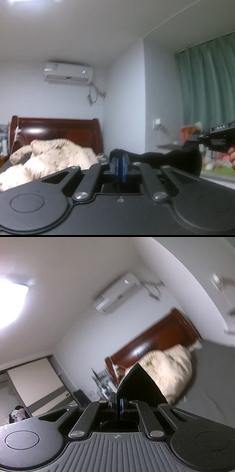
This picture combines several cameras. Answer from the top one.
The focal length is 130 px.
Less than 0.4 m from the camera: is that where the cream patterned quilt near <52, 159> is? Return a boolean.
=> false
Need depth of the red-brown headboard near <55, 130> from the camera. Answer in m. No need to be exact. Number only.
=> 1.89
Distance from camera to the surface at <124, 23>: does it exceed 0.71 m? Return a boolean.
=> true
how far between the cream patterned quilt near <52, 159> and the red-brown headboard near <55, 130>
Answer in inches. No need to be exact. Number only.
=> 42
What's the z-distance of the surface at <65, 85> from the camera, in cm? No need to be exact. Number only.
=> 210
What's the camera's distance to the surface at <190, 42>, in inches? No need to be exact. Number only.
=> 51
